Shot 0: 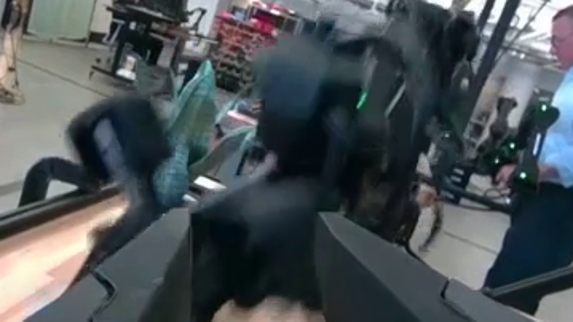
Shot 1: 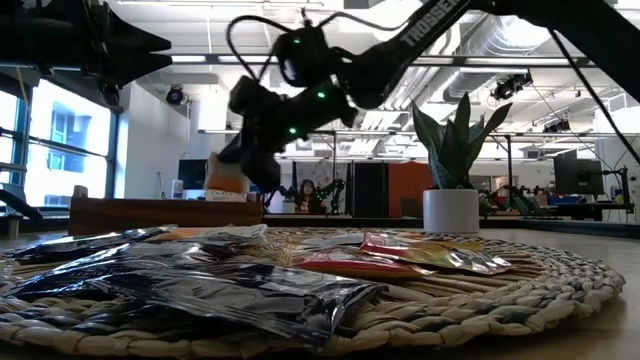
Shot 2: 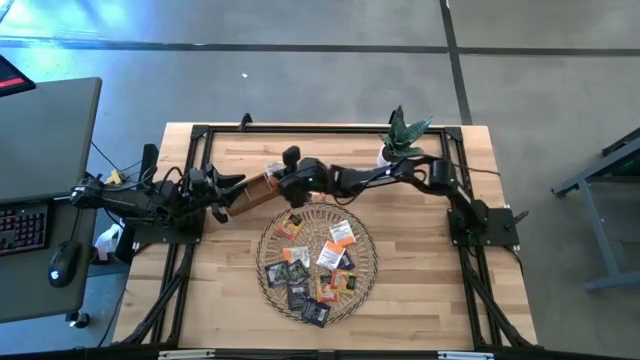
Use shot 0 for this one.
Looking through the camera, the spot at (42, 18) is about 463.0 centimeters away.
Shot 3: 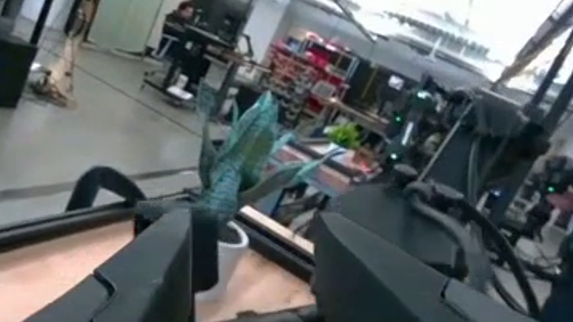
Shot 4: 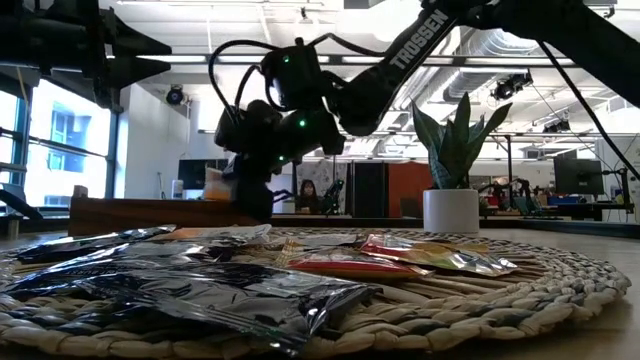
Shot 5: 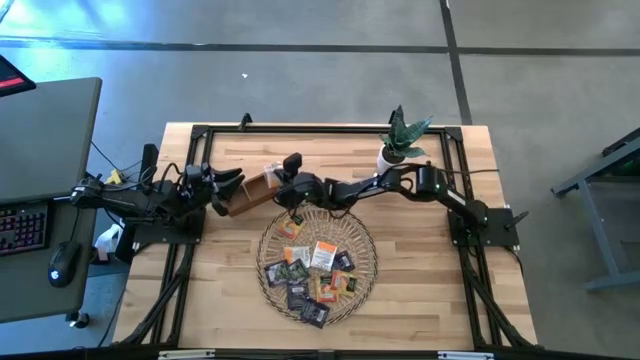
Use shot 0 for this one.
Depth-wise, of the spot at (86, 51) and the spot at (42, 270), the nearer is the spot at (42, 270).
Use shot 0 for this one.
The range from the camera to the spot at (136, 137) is 23.7 centimeters.
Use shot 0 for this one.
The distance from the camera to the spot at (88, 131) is 24.6 centimeters.
